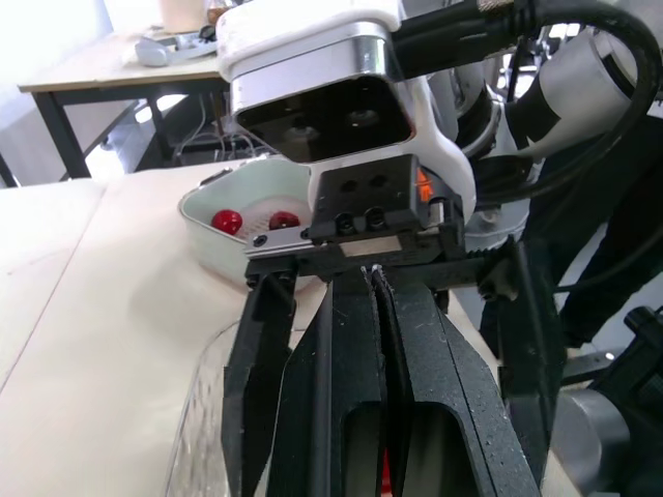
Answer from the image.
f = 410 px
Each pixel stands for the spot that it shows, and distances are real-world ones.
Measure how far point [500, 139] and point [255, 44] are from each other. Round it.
About 25 centimetres.
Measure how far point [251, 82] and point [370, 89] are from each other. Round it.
About 3 centimetres.
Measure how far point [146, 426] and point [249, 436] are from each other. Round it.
About 23 centimetres.
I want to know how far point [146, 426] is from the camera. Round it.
About 29 centimetres.
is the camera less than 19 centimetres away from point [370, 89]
Yes.
